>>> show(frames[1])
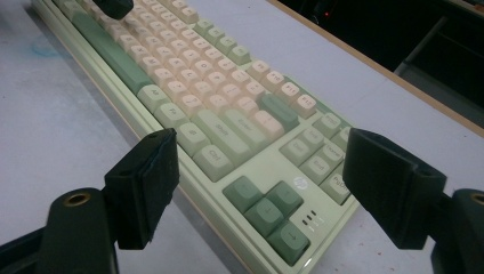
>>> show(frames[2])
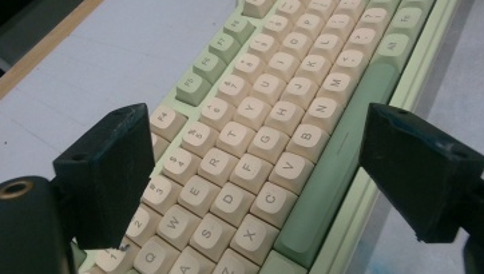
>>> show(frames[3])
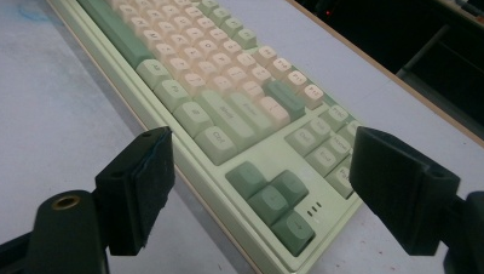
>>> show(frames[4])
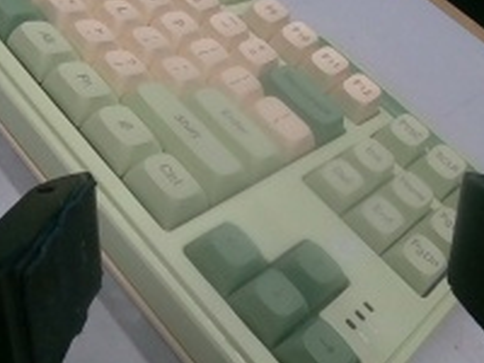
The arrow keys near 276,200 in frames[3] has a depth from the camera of 14.4cm.
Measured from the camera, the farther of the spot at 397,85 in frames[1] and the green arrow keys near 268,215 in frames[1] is the spot at 397,85 in frames[1].
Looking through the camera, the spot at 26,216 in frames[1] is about 13.4cm away.
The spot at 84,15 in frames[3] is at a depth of 20.5cm.
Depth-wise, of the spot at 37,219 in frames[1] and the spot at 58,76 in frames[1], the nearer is the spot at 37,219 in frames[1].
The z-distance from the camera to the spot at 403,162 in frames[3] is 7.6cm.
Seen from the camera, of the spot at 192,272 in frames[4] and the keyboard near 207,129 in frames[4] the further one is the keyboard near 207,129 in frames[4].
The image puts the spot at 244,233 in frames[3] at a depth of 13.9cm.
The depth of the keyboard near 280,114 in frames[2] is 16.1cm.
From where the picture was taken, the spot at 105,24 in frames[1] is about 23.1cm away.
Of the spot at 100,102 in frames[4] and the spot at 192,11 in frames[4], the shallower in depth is the spot at 100,102 in frames[4].
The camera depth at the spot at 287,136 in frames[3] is 18.8cm.
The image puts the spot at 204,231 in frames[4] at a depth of 16.1cm.
